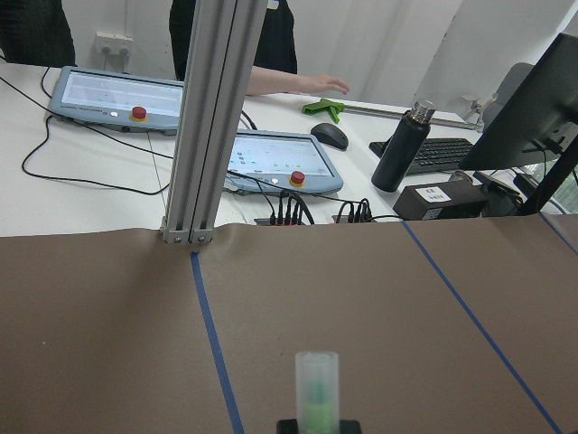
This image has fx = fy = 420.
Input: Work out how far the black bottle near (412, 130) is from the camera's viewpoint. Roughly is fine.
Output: 0.94 m
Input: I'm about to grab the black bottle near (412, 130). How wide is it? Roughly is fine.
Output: 0.07 m
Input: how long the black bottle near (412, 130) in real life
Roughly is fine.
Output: 0.23 m
